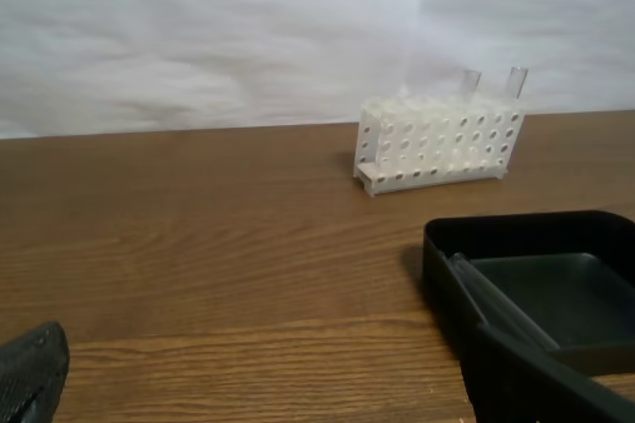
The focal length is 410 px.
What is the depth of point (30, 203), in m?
0.451
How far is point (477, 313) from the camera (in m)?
0.261
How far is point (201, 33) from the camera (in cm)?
55.3
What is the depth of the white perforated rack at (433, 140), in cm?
46.0
